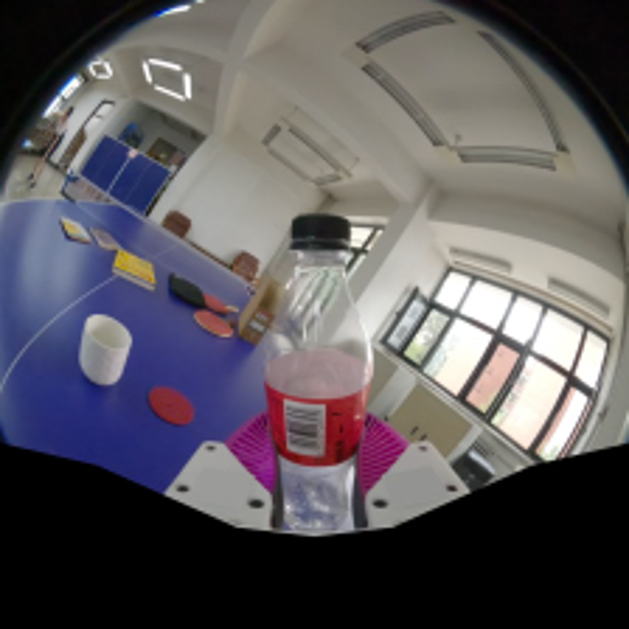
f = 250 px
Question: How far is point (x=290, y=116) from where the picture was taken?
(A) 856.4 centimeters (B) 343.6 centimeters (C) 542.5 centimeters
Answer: B

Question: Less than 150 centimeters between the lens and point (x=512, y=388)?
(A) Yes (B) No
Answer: B

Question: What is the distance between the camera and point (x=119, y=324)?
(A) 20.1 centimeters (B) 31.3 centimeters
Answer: B

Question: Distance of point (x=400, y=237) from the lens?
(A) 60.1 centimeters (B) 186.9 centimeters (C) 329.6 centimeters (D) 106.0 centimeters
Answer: C

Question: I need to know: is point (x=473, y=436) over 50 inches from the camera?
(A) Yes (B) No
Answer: A

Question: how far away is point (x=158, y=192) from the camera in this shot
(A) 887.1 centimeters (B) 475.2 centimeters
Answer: B

